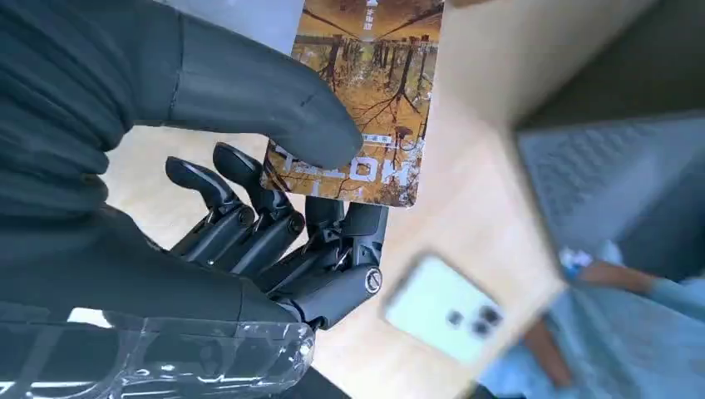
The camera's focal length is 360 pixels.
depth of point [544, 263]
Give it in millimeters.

422

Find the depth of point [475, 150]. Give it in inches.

13.2

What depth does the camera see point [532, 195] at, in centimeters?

38.3

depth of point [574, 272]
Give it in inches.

17.7

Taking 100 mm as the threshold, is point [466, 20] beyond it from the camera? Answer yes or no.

Yes

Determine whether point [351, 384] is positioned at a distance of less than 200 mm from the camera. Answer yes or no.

No

